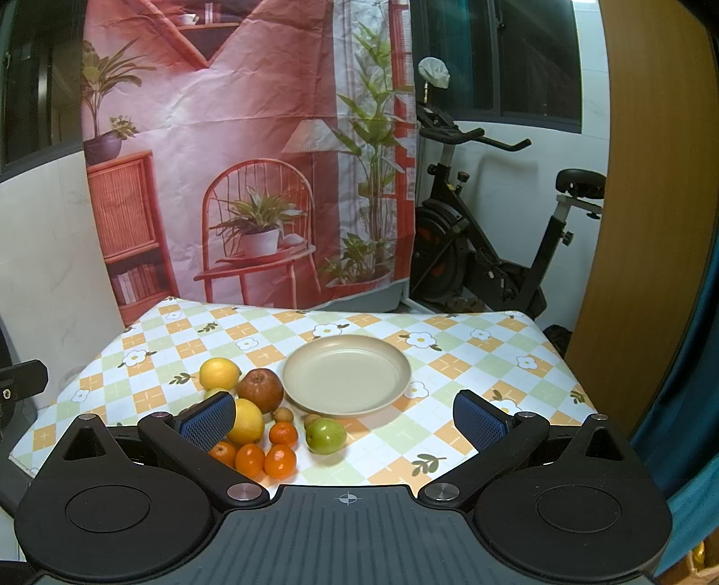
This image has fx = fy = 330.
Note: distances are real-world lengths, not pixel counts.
1. Give an estimate of the distance between pixel (x=557, y=399) and pixel (x=390, y=294).
Approximately 1168 millimetres.
2. Find the depth of pixel (x=391, y=420).
Approximately 437 millimetres.
3. Tell which is farther away: pixel (x=73, y=186) or pixel (x=390, y=294).
Pixel (x=390, y=294).
4. So how far away from us is pixel (x=557, y=399) in this picture?
Approximately 434 millimetres.
